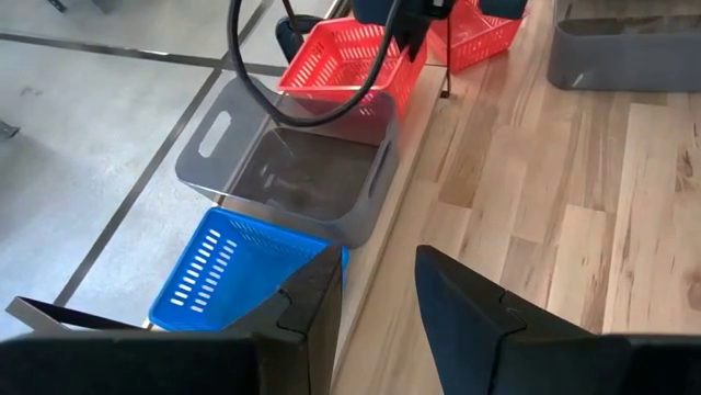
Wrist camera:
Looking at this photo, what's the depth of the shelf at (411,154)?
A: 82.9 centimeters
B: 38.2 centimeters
B
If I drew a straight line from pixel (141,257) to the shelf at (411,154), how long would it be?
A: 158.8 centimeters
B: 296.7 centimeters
A
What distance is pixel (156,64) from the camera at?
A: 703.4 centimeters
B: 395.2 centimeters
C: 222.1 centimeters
C
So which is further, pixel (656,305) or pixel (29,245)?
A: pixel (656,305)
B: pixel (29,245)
B
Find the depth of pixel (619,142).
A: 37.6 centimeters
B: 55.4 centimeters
A
